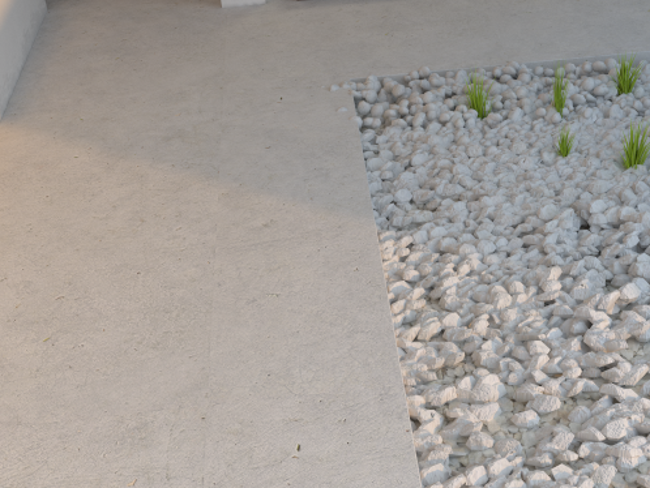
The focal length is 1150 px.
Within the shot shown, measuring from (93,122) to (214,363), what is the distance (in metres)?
1.39

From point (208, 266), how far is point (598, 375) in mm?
980

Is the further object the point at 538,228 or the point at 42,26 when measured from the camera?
the point at 42,26

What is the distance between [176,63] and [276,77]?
0.38 metres

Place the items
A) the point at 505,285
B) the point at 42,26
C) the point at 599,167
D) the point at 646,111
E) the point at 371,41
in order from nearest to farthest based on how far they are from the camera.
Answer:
the point at 505,285 → the point at 599,167 → the point at 646,111 → the point at 371,41 → the point at 42,26

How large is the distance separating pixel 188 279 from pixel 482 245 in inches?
27.8

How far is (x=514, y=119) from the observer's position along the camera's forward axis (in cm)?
340

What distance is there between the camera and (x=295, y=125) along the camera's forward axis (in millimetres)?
3464

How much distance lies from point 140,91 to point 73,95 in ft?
0.69

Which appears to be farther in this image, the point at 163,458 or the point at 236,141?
the point at 236,141

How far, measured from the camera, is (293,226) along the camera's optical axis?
294cm

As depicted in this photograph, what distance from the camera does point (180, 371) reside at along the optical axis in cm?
244

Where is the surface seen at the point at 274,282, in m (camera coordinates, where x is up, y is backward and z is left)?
(-0.09, -2.71, 0.12)

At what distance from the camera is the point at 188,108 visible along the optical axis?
11.9ft

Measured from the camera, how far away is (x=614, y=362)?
2.36 metres

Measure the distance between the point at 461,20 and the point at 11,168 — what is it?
1649 mm

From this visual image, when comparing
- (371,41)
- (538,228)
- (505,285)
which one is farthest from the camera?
(371,41)

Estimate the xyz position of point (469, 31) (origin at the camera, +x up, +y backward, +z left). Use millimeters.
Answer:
(714, -4009, -493)

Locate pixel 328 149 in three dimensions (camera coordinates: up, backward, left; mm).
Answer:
(262, -3308, -12)

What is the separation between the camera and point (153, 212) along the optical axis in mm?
3072

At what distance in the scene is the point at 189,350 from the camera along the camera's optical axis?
8.21 feet

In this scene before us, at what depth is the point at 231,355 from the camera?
247 cm

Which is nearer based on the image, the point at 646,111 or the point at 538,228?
the point at 538,228
